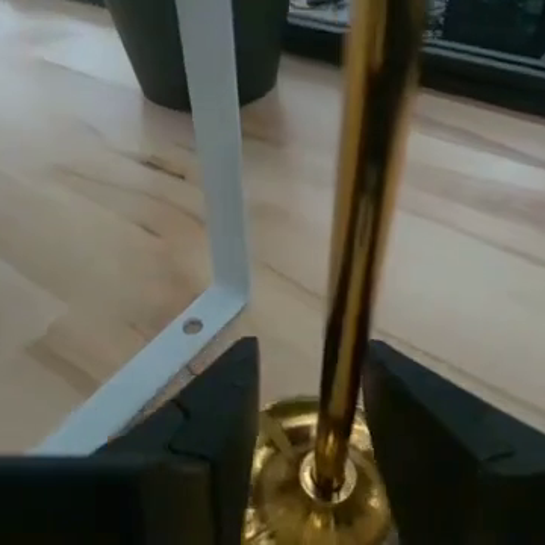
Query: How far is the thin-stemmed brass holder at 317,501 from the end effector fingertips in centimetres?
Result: 3.5cm.
